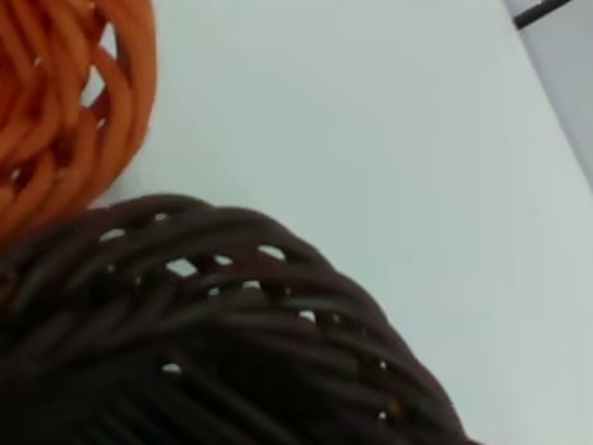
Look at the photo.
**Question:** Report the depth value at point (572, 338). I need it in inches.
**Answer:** Roughly 13.1 inches

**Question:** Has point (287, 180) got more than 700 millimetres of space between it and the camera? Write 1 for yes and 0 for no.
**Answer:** 0

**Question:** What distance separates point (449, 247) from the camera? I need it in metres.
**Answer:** Roughly 0.316 metres

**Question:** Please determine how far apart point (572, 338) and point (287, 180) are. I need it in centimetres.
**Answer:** Roughly 9.8 centimetres

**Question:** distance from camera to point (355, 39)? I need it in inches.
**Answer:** Roughly 12.4 inches

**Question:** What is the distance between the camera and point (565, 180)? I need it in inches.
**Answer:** Roughly 13.7 inches

